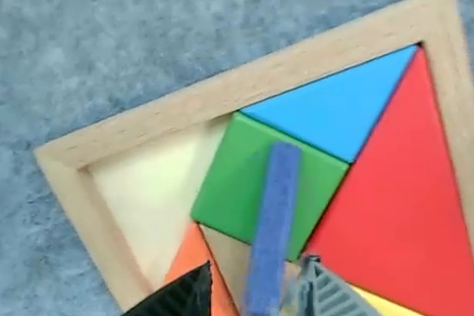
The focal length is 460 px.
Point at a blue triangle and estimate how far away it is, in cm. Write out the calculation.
Location: (330, 112)
Opposite edges: (328, 77), (357, 154)
Apparent span = √((357 - 328)² + (154 - 77)²) = 82 px
Physical span ≈ 2.3 cm
Distance from the camera = focal length × physical span / apparent span = 460 × 2.3 / 82 = 12.9 cm
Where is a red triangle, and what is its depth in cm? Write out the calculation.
Location: (389, 233)
Opposite edges: (319, 223), (456, 192)
Apparent span = √((456 - 319)² + (223 - 192)²) = 140 px
Physical span ≈ 4.0 cm
Distance from the camera = focal length × physical span / apparent span = 460 × 4.0 / 140 = 13.1 cm
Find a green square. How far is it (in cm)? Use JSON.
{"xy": [226, 204], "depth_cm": 13.7}
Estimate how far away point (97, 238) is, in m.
0.147
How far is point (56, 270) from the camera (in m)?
0.161
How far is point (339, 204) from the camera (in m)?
0.136
